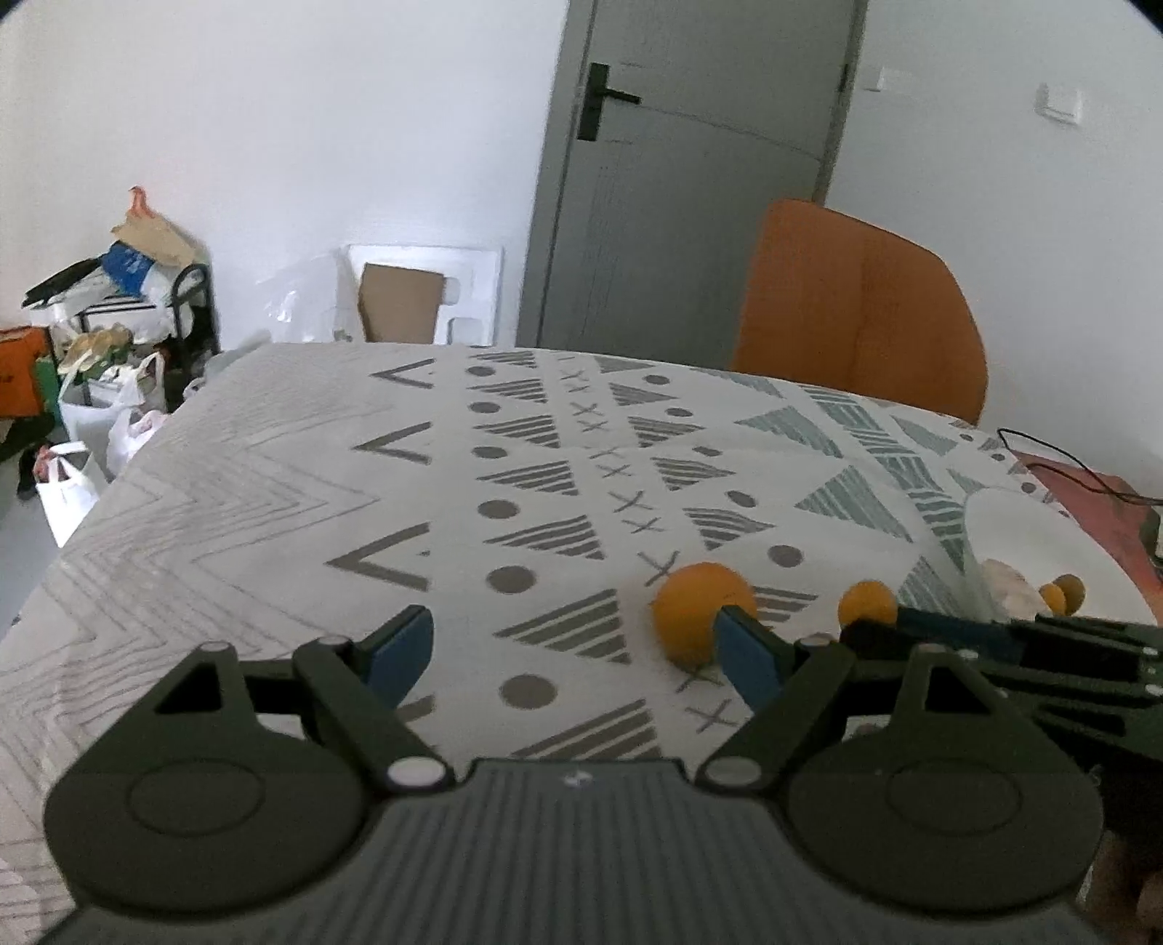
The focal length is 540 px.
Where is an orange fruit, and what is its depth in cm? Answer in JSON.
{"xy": [688, 602], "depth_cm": 17.8}
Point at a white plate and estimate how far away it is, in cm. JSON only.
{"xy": [1015, 529], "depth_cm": 26.1}
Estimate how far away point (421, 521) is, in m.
0.22
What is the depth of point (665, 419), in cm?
32.8
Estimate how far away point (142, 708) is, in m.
0.06
